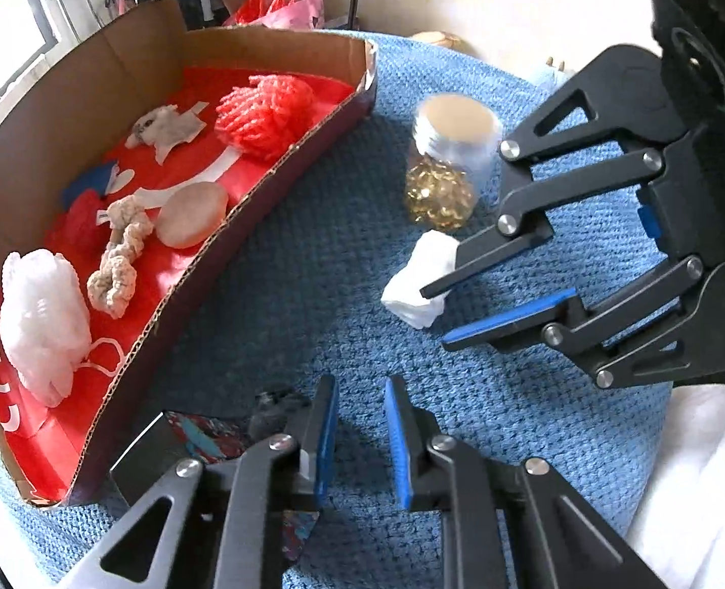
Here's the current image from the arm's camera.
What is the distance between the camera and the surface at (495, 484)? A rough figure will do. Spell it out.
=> Six centimetres
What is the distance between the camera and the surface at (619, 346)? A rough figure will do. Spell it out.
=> Eight centimetres
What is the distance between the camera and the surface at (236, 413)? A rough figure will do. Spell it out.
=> Fourteen centimetres
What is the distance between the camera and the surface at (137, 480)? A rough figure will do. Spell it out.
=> Seven centimetres
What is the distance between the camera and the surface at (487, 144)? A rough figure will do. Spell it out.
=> Twelve centimetres
